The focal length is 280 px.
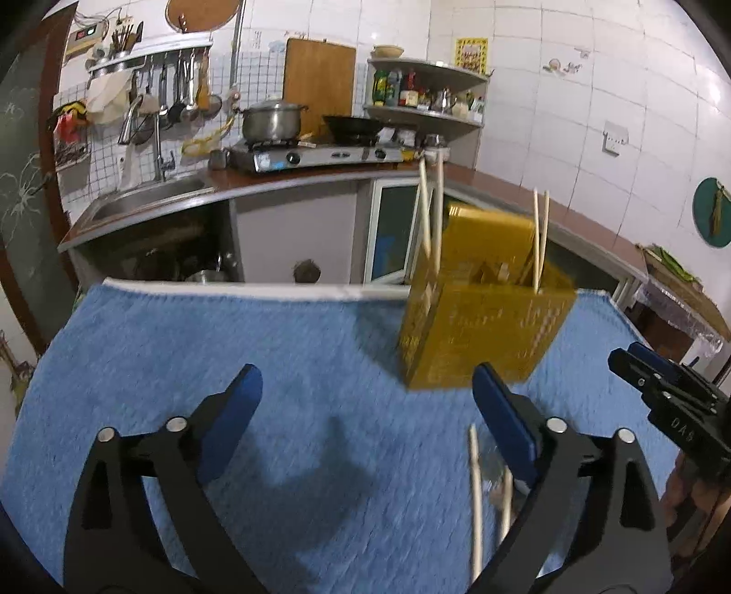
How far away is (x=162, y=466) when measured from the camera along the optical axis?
0.047 m

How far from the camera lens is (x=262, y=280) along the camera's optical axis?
3.581ft

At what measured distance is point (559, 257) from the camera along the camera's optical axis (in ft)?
3.011

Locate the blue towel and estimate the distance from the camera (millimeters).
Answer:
[206,347], 280 millimeters

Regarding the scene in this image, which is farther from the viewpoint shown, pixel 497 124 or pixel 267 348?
pixel 497 124

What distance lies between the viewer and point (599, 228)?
99.4 centimetres

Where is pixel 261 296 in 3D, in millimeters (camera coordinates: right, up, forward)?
(-140, -6, 364)

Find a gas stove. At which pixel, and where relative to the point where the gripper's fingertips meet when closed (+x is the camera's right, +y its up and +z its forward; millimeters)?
(315,156), offset (-185, 543, 835)

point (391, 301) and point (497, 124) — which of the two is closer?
point (391, 301)

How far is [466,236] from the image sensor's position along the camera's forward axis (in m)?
0.255

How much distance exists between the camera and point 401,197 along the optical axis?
4.189 ft

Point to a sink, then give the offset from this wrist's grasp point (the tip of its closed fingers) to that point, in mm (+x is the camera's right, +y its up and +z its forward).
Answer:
(146, 201), offset (-731, 335, 571)

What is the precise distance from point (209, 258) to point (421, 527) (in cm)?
128.0

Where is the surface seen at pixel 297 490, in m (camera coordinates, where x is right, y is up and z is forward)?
(-0.052, -0.154, 0.176)

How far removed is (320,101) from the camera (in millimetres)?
1278

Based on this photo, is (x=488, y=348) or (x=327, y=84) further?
(x=327, y=84)

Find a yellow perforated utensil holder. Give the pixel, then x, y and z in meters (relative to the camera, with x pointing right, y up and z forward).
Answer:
(484, 315), at (0.098, -0.020, 0.217)

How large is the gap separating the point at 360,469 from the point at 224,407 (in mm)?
168

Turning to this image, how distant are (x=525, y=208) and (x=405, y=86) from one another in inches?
40.30

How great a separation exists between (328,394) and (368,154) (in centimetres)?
109.9

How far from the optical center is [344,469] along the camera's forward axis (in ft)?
0.642
